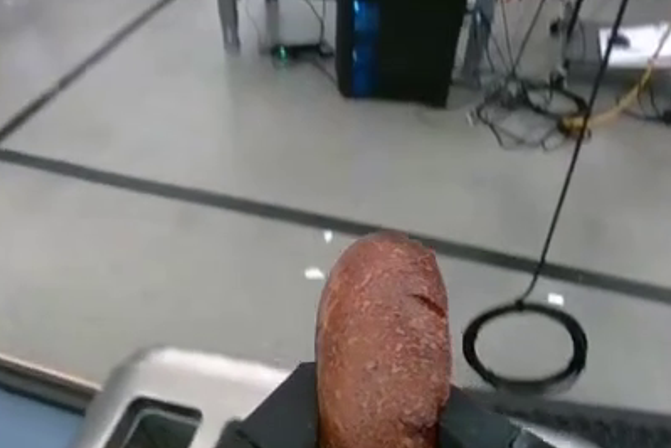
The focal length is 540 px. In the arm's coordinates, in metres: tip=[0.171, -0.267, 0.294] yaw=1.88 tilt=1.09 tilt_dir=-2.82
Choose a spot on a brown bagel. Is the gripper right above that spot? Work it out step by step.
Brown bagel: pixel (380, 403)
Spot straight below the gripper: (356, 379)
Gap right in the image ≈ 0.002 m
Gap up in the image ≈ -0.017 m
Image right, in the arm's axes = (cos(yaw), sin(yaw)) = (cos(1.88), sin(1.88)) = (-0.304, 0.953)
Image up, in the arm's axes = (-sin(yaw), cos(yaw)) = (-0.953, -0.304)
Move = gap right * image right + gap up * image up = 0.002 * (-0.304, 0.953) + (-0.017) * (-0.953, -0.304) = (0.016, 0.007) m
New position = tip + move = (0.171, -0.267) + (0.016, 0.007) = (0.187, -0.260) m
Distance to move = sqrt(0.016^2 + 0.007^2) = 0.017 m
Lined up (within 0.02 m)? 0.017 < 0.02, so yes
